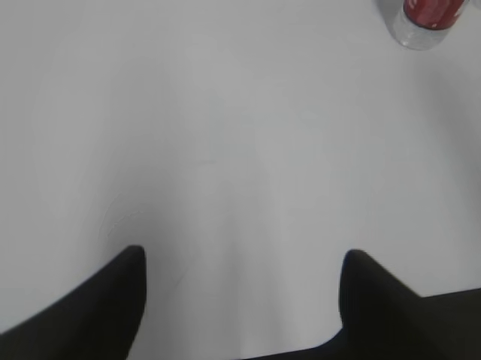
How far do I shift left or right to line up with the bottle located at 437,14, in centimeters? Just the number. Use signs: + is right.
+18.7
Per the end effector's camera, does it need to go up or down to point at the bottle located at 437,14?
up
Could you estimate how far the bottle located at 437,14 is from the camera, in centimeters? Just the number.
36.6
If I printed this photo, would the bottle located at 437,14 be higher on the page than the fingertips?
yes
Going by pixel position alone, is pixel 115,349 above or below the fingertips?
below
